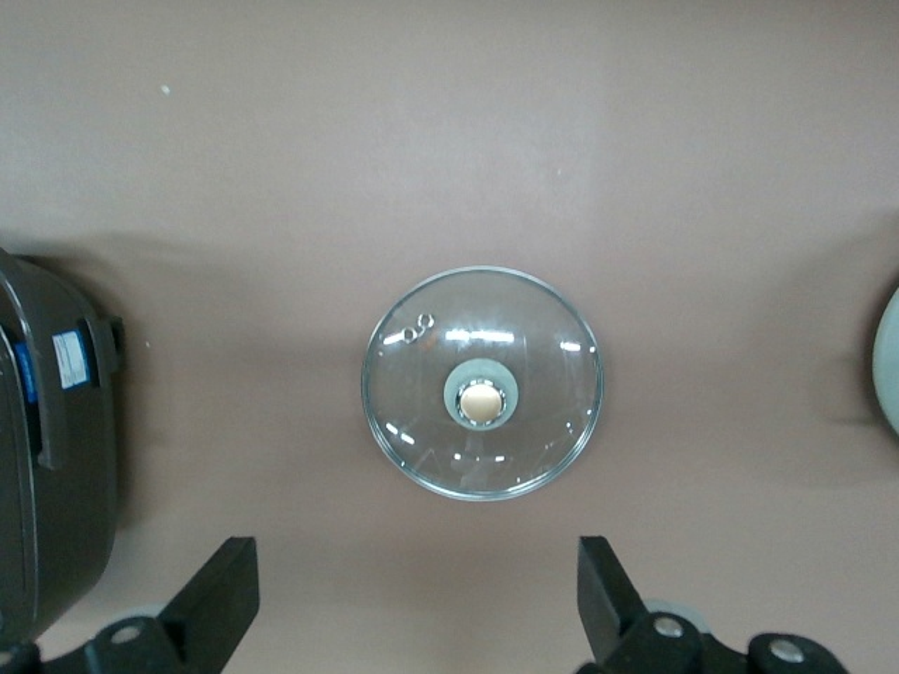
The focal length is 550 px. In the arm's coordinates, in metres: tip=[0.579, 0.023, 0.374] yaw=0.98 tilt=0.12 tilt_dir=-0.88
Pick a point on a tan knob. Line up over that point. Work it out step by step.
Tan knob: at (479, 400)
Where the gripper would land: (456, 329)
Gap right in the picture ≈ 0.022 m
Gap up in the picture ≈ -0.056 m
Picture right, in the arm's axes = (cos(yaw), sin(yaw)) = (cos(0.98), sin(0.98)) = (0.557, 0.830)
Picture up, in the arm's axes = (-sin(yaw), cos(yaw)) = (-0.830, 0.557)
Move = gap right × picture right + gap up × picture up = 0.022 × (0.557, 0.830) + (-0.056) × (-0.830, 0.557) = (0.059, -0.013) m
Target = tip + move = (0.579, 0.023) + (0.059, -0.013) = (0.638, 0.010) m
Distance to move = √(0.059² + (-0.013)²) = 0.060 m
Lined up already (within 0.02 m)? 0.060 ≥ 0.02, so no
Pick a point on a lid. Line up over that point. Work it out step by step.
Lid: at (482, 371)
Where the gripper would land: (456, 329)
Gap right in the picture ≈ 0.025 m
Gap up in the picture ≈ -0.035 m
Picture right, in the arm's axes = (cos(yaw), sin(yaw)) = (cos(0.98), sin(0.98)) = (0.557, 0.830)
Picture up, in the arm's axes = (-sin(yaw), cos(yaw)) = (-0.830, 0.557)
Move = gap right × picture right + gap up × picture up = 0.025 × (0.557, 0.830) + (-0.035) × (-0.830, 0.557) = (0.043, 0.001) m
Target = tip + move = (0.579, 0.023) + (0.043, 0.001) = (0.622, 0.024) m
Distance to move = √(0.043² + 0.001²) = 0.043 m
Lined up already (within 0.02 m)? 0.043 ≥ 0.02, so no
